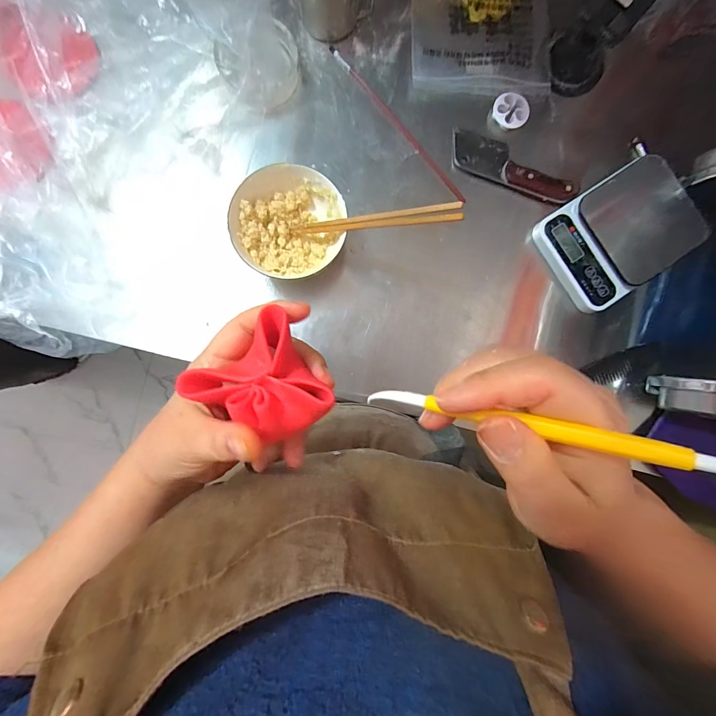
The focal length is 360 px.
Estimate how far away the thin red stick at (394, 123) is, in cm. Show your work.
Opposite edges: (329, 46), (465, 203)
Physical size parallel to the image plane ≈ 28.6 cm
Size in the image = √((465 − 329)² + (203 − 46)²) = 208 px
Depth = focal length × physical size ÷ size in the image = 360 × 28.6 ÷ 208 = 49.5 cm
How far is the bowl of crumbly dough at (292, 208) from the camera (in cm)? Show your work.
Opposite edges: (227, 216), (347, 216)
Physical size parallel to the image plane ≈ 15.0 cm
Size in the image = 347 − 227 = 120 px
Depth = focal length × physical size ÷ size in the image = 360 × 15.0 ÷ 120 = 45.0 cm
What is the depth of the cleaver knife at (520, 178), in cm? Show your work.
Opposite edges: (452, 144), (578, 192)
Physical size parallel to the image plane ≈ 18.7 cm
Size in the image = √((578 − 452)² + (192 − 144)²) = 135 px
Depth = focal length × physical size ÷ size in the image = 360 × 18.7 ÷ 135 = 49.9 cm
